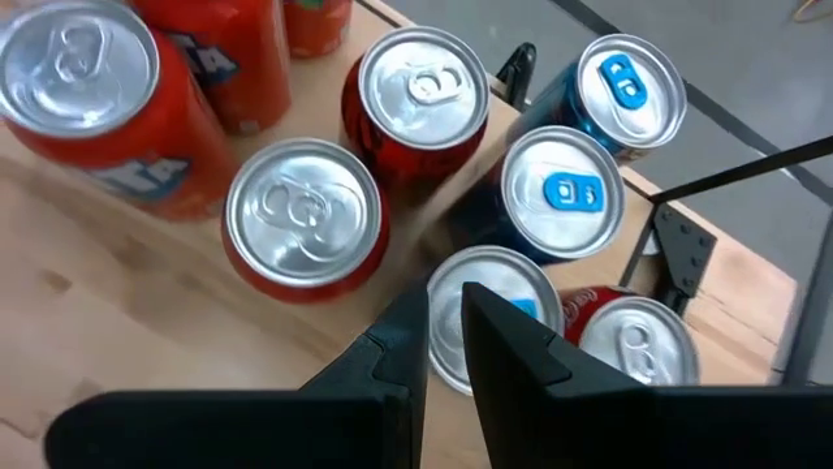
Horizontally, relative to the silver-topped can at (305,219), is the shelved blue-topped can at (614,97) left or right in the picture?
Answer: right
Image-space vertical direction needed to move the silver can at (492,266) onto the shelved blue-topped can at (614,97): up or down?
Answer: up
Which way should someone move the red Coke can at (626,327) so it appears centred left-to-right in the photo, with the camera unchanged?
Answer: left
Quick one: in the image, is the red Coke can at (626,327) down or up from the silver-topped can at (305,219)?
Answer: down
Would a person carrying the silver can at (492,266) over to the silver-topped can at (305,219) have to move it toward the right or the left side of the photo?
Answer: left
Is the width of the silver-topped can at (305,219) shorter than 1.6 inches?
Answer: nope
